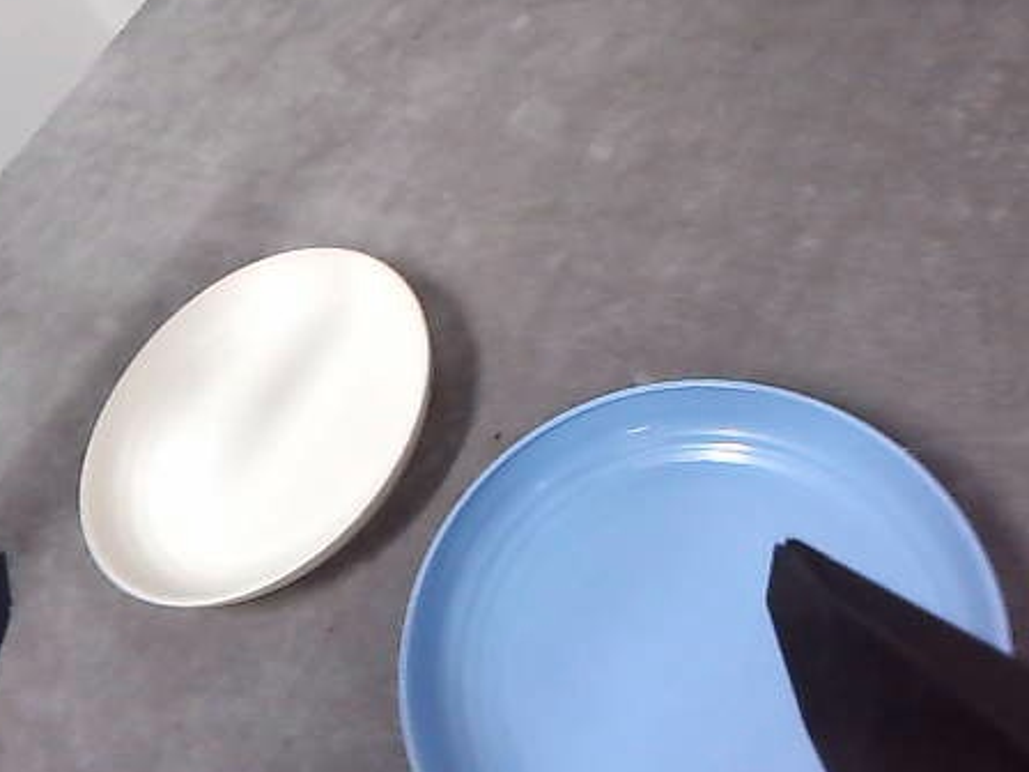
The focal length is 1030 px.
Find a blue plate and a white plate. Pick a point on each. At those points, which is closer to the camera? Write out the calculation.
Blue plate: at (602, 722), depth ≈ 35.9 cm
White plate: at (256, 433), depth ≈ 52.1 cm
Depths: 35.9 < 52.1
Closer: blue plate
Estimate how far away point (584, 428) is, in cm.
40.9
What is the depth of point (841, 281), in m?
0.419
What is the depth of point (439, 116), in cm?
60.7
